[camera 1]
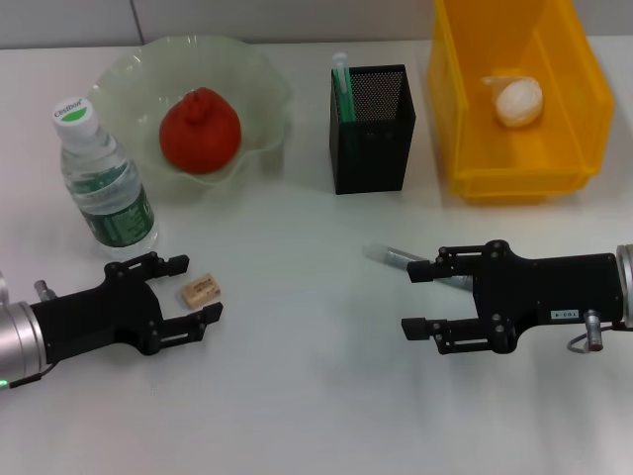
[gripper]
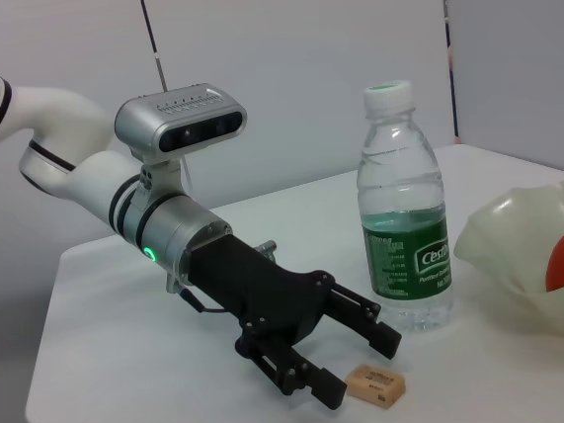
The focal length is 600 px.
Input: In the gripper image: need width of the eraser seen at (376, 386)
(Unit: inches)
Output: 0.9 inches
